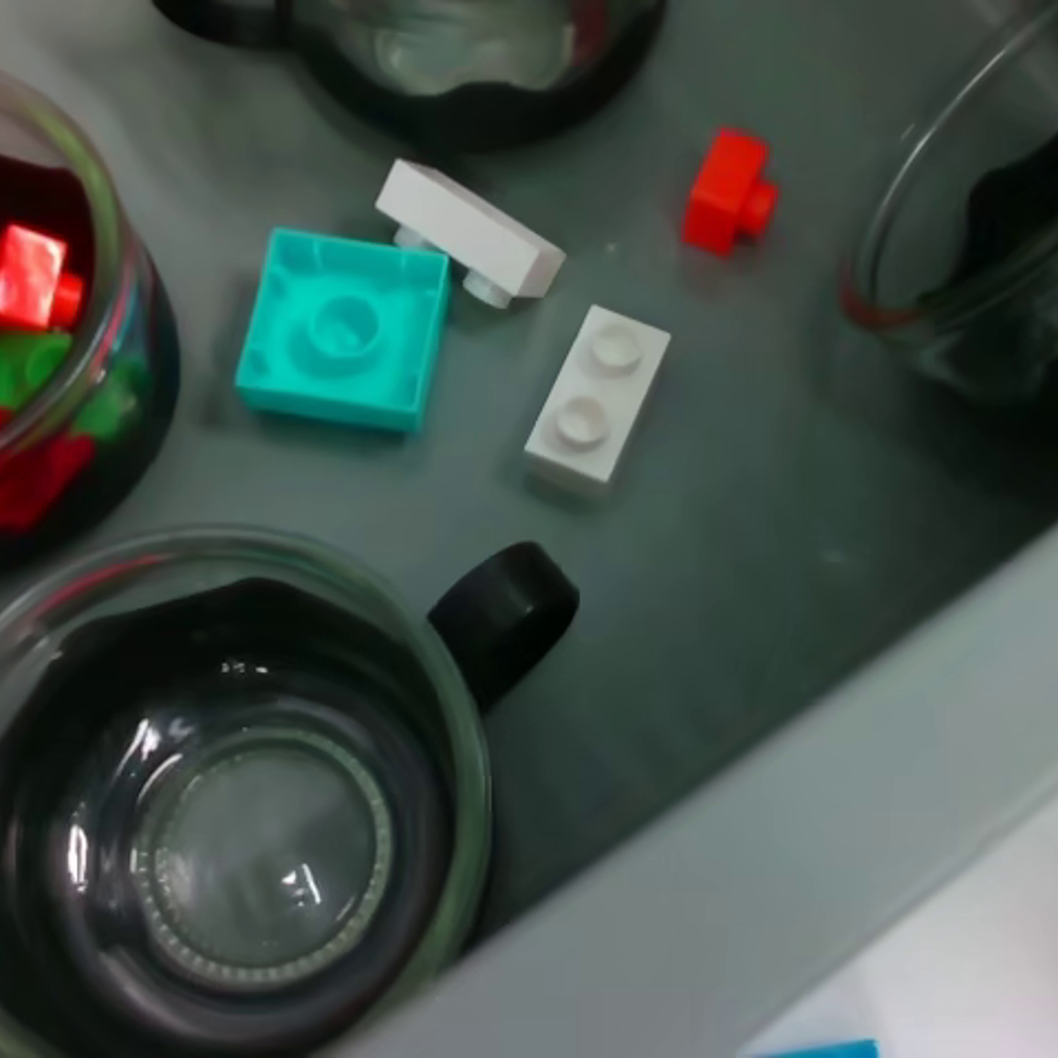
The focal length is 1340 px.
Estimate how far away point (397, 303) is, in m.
0.238
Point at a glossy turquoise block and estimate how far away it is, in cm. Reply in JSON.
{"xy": [340, 331], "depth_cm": 23.7}
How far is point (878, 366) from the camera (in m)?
0.245
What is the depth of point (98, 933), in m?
0.193
